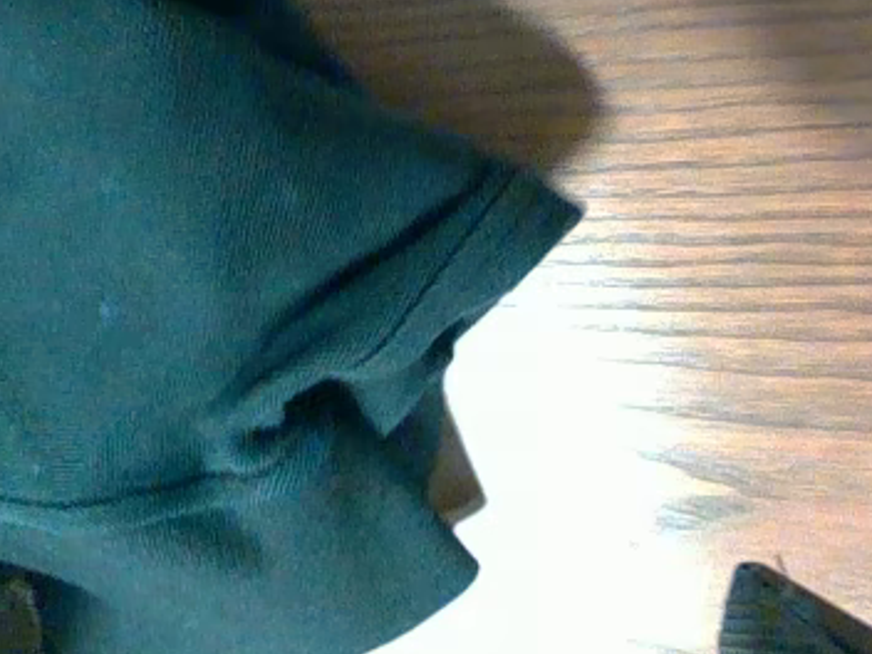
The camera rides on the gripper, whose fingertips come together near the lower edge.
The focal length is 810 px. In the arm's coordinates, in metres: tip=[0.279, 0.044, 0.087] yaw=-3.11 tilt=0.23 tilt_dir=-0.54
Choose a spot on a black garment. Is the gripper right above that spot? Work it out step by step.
Black garment: pixel (40, 85)
Where the gripper would land: (456, 362)
Gap right in the picture ≈ -0.085 m
Gap up in the picture ≈ 0.062 m
Picture right, in the arm's axes = (cos(yaw), sin(yaw)) = (cos(-3.11), sin(-3.11)) = (-1.000, -0.032)
Picture up, in the arm's axes = (-sin(yaw), cos(yaw)) = (0.032, -1.000)
Move = gap right × picture right + gap up × picture up = -0.085 × (-1.000, -0.032) + 0.062 × (0.032, -1.000) = (0.087, -0.059) m
Goal = tip + move = (0.279, 0.044) + (0.087, -0.059) = (0.366, -0.015) m
Length of the move = √(0.087² + (-0.059)²) = 0.105 m
Lined up (within 0.02 m)? 0.105 ≥ 0.02, so no
